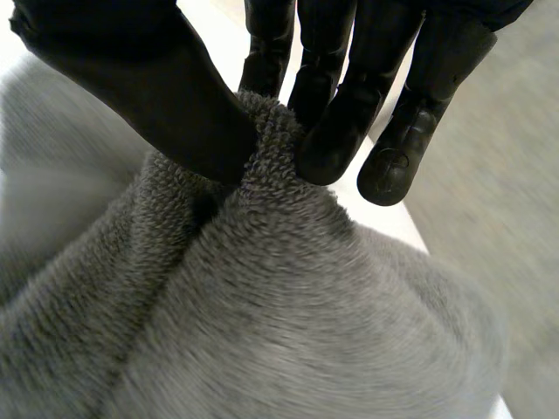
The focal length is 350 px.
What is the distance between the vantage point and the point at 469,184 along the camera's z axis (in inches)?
27.17

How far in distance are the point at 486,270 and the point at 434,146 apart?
0.297 metres

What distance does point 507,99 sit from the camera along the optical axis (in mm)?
690

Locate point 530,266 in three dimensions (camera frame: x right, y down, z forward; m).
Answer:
(0.428, 0.101, 0.574)

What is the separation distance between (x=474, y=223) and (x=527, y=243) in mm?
93

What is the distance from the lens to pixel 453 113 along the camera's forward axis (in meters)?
0.764

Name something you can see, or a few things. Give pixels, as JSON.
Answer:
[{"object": "towel", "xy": [263, 332]}]

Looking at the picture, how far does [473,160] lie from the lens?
0.699 m

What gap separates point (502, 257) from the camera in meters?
0.607

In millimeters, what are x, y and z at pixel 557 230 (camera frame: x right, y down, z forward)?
(465, 39, 563)

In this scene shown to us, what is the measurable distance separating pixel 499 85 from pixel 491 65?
5.8 centimetres

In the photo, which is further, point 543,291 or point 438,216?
point 438,216

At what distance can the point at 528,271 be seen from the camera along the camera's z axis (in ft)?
1.883

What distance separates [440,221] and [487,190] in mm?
104

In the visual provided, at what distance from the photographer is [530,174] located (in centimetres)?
61.7

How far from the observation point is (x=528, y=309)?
0.557m
